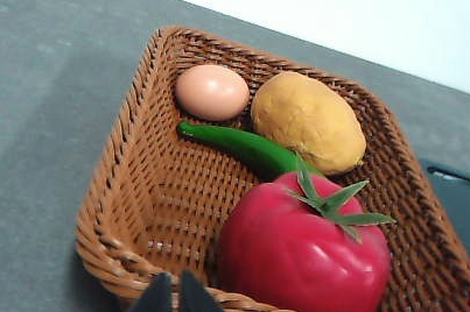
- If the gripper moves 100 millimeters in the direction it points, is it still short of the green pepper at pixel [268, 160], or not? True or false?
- true
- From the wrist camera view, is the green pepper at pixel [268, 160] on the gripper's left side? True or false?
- false
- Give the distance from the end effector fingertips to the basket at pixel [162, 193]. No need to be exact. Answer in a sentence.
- I estimate 206 millimeters.
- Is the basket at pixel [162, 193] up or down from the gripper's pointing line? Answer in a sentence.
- Shift down.
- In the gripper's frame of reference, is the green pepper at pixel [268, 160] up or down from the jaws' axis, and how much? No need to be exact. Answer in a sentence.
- Go 54 millimeters down.
